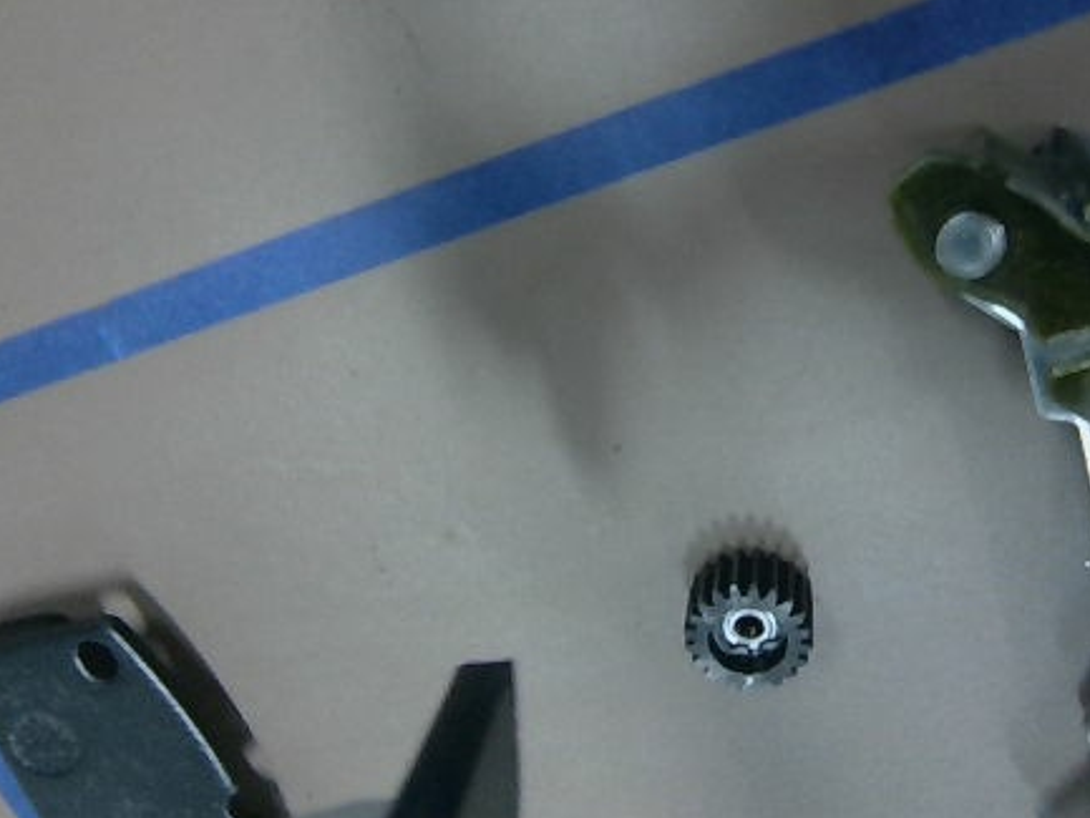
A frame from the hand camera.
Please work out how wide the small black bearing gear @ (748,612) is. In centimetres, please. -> Roughly 2.1 cm
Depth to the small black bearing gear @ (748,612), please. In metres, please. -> Roughly 0.196 m
